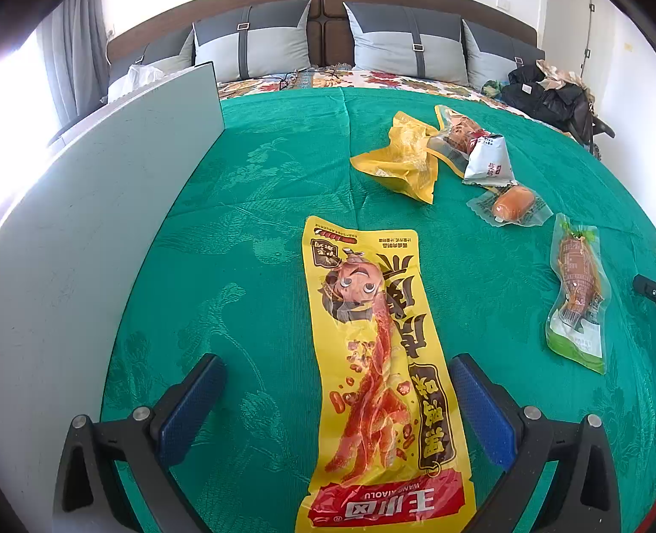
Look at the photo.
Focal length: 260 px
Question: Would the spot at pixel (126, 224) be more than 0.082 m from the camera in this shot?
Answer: yes

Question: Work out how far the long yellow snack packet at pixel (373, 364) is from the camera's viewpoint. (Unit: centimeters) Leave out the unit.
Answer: 10.4

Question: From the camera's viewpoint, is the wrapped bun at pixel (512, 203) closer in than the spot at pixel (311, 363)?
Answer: no

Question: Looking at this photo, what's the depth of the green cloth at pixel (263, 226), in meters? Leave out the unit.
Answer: 0.167

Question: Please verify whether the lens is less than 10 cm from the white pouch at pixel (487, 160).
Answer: no

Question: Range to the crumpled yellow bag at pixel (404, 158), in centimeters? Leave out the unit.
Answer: 17.9

